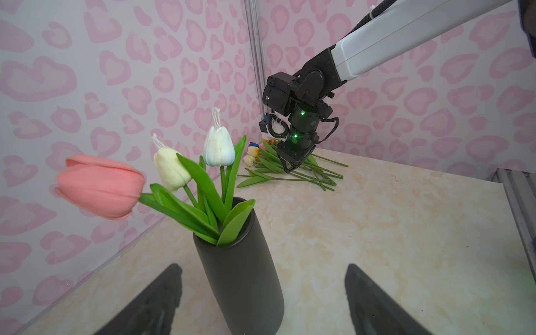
Would a person facing the camera need to reach to their left to get the pink tulip at (101, 184)?
no
Pulled directly away from the camera, would the pink tulip at (101, 184) lead the way ahead of the dark cylindrical vase at (239, 267)?
no
Counting objects from the left edge of the photo, would the pink tulip at (101, 184) be counted before the dark cylindrical vase at (239, 267)?
yes
When a scanner sweeps this picture from top to bottom, does it reach the dark cylindrical vase at (239, 267) earlier than the pink tulip at (101, 184)?
no
If this photo were converted to a disparity image with closer points shown lighter, which would be lighter, the dark cylindrical vase at (239, 267) or the pink tulip at (101, 184)?
the pink tulip
